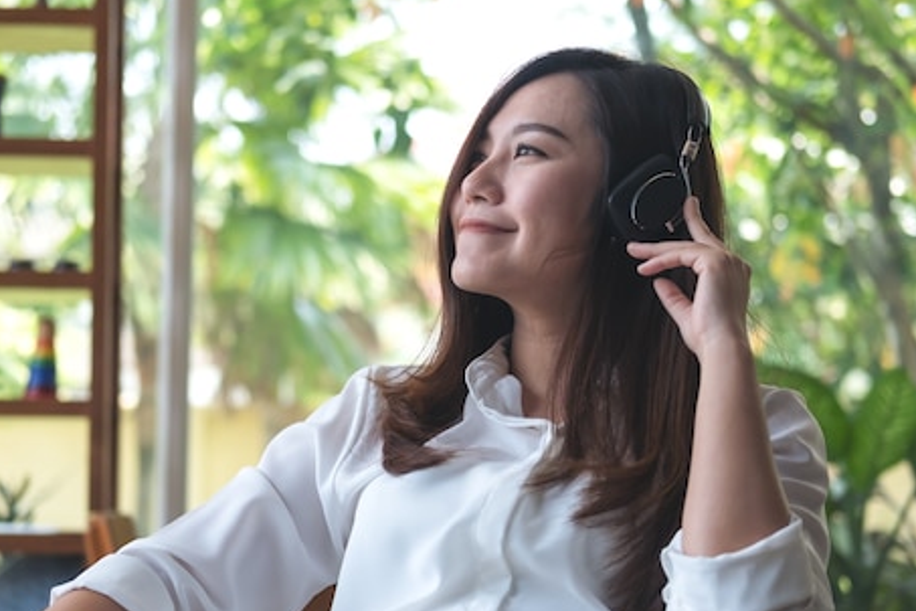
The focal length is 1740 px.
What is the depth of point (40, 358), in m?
3.717
